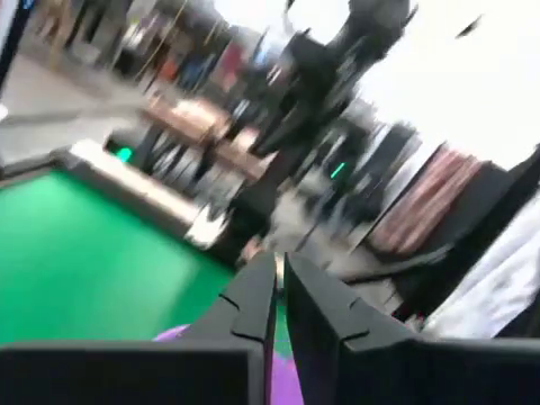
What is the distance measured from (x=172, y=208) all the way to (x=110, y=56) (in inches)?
174.53

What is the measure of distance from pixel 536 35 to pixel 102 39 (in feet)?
14.367

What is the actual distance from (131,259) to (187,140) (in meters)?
1.229

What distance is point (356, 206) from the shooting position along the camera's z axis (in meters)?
3.608

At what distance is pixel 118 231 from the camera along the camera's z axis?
0.602 m

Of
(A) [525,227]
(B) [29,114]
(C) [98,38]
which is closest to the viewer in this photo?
(B) [29,114]

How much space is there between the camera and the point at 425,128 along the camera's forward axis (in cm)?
353.4

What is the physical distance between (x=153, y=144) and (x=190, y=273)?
1373 mm

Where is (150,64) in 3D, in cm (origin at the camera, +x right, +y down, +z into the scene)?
(-148.7, -170.5, 442.9)

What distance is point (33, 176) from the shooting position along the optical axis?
59.4cm

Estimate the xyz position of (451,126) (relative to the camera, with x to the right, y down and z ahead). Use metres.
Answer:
(1.677, -0.704, 3.461)

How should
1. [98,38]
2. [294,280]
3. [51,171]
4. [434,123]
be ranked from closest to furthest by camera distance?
[294,280], [51,171], [434,123], [98,38]

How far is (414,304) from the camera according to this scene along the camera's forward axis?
2.404ft

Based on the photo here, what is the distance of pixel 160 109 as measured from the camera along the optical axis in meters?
1.692

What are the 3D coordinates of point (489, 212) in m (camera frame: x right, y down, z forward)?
(0.390, 0.017, 0.665)

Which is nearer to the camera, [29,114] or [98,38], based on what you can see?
[29,114]

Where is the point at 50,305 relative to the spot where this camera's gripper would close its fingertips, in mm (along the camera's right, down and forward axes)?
(-255, 97, 288)

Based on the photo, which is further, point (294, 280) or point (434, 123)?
point (434, 123)

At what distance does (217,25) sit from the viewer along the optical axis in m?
4.171

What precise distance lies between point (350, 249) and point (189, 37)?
3134 mm

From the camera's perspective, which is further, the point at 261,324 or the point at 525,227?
the point at 525,227

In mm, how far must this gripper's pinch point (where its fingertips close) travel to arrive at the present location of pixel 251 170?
1606

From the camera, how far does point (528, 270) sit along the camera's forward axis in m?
2.744

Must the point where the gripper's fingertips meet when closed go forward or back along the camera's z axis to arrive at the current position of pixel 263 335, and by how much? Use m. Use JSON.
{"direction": "back", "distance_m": 0.049}

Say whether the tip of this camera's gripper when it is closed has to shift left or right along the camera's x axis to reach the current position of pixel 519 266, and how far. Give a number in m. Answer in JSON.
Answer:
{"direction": "right", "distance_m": 1.901}

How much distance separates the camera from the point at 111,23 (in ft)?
14.048

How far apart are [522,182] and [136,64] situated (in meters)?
4.643
